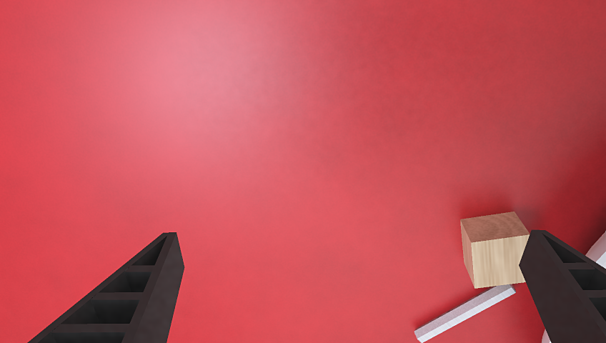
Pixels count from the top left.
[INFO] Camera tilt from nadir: 25 degrees
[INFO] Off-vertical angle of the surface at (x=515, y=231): 0 degrees
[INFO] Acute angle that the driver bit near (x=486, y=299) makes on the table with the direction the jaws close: 40 degrees
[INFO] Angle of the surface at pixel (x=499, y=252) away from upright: 90 degrees
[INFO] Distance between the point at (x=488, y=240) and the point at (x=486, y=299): 42 mm
